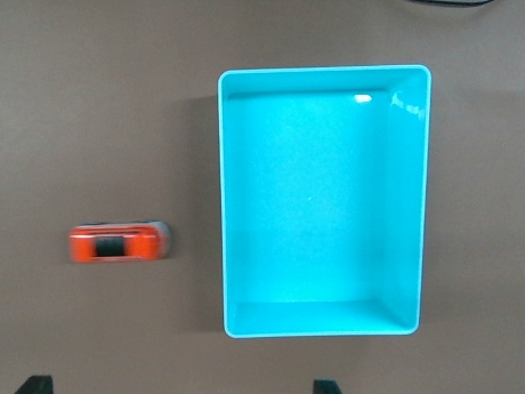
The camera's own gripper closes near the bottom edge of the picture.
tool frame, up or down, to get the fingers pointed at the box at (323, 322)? Down.
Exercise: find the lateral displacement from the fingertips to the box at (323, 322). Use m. 0.154 m to the right.
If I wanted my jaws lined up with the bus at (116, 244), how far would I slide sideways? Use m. 0.116 m to the left.
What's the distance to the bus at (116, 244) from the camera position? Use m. About 0.585 m.
